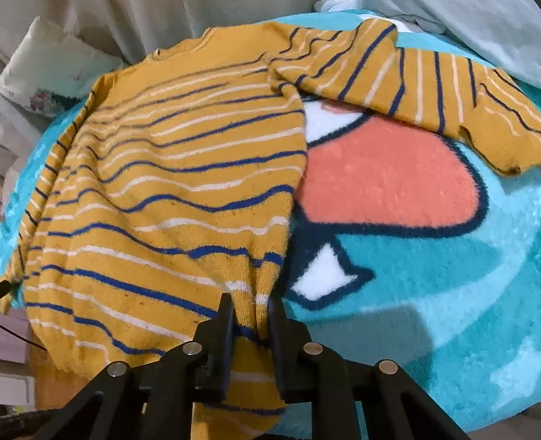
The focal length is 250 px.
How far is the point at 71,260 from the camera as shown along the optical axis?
0.518 ft

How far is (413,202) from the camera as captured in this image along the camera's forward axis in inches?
5.29

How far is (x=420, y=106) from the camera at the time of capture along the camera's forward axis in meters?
0.16

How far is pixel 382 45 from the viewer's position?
176 millimetres

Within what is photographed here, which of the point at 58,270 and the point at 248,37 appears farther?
the point at 248,37

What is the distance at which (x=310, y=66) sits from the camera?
0.20m

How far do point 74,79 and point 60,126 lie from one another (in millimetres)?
135

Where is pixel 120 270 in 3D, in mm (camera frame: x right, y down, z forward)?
(-95, 31, 134)

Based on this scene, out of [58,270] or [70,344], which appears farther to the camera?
[58,270]

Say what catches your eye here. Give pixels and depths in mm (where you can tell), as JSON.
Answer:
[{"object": "blanket", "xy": [454, 280], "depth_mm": 107}, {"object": "pillow", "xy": [48, 71]}]

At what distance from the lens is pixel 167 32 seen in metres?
0.37

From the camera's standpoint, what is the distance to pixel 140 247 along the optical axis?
145mm

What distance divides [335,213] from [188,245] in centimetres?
8.9

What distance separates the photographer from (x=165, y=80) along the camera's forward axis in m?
0.28

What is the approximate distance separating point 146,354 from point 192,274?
2.16 inches

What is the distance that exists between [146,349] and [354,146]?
0.607 ft

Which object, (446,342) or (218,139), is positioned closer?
(446,342)

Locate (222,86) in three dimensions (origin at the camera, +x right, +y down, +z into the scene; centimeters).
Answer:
(-4.8, -14.3, 23.2)
